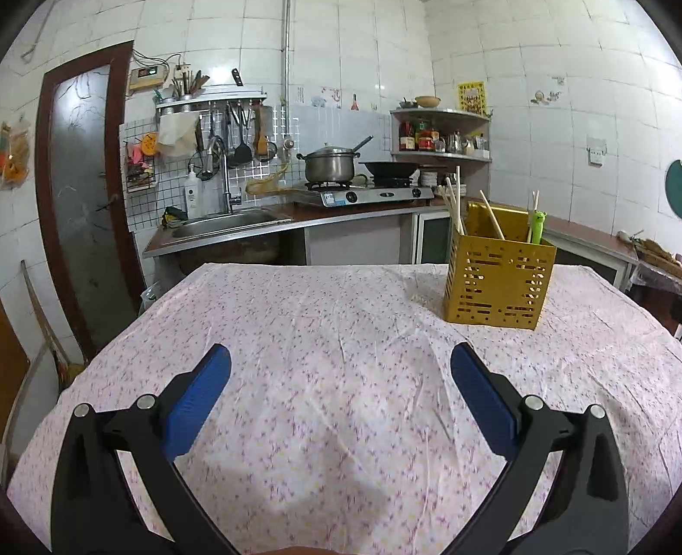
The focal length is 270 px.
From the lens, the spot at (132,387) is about 0.218 m away.
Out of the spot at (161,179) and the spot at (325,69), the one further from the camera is the spot at (325,69).
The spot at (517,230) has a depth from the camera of 0.354 m.
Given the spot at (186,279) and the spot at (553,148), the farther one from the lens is the spot at (553,148).
